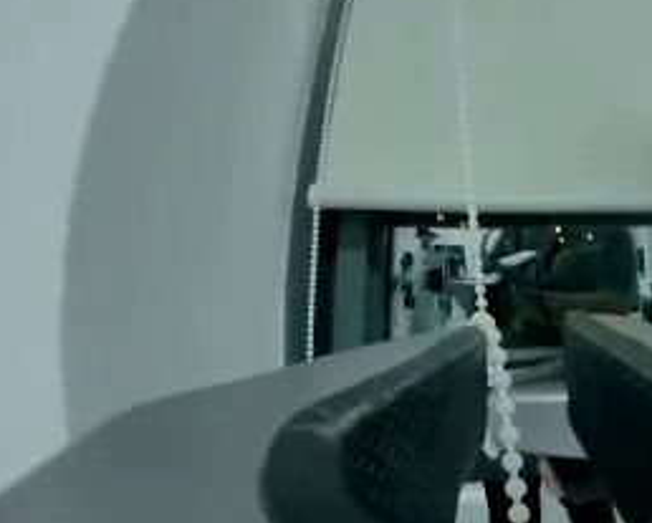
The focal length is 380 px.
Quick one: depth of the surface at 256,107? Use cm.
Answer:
29.0 cm
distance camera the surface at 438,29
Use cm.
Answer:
31.4 cm
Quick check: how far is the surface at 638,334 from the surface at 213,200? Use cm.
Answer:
24.2 cm
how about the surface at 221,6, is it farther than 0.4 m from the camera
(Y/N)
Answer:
N
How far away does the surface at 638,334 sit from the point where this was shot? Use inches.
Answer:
2.9 in
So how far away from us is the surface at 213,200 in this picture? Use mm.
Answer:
261 mm
